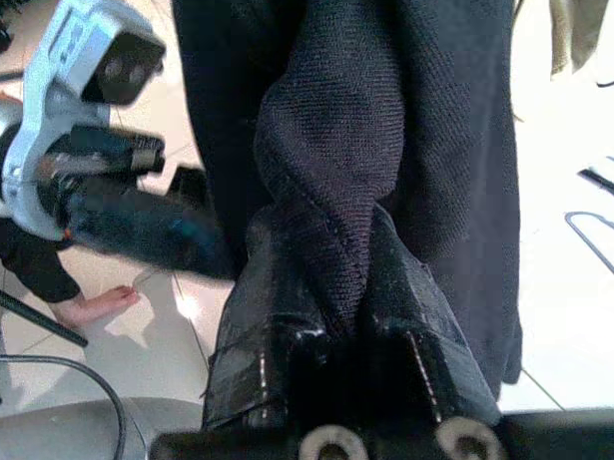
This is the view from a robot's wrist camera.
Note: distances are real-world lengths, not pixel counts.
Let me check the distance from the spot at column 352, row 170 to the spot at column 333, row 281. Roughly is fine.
24 millimetres
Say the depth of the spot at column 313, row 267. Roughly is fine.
62 millimetres
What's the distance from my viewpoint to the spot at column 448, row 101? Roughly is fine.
80 millimetres
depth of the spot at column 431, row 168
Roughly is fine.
87 millimetres
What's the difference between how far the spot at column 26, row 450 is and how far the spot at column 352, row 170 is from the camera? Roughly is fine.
160 millimetres
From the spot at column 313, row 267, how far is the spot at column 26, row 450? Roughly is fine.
268 millimetres
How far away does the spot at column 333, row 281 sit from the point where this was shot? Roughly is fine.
61 millimetres
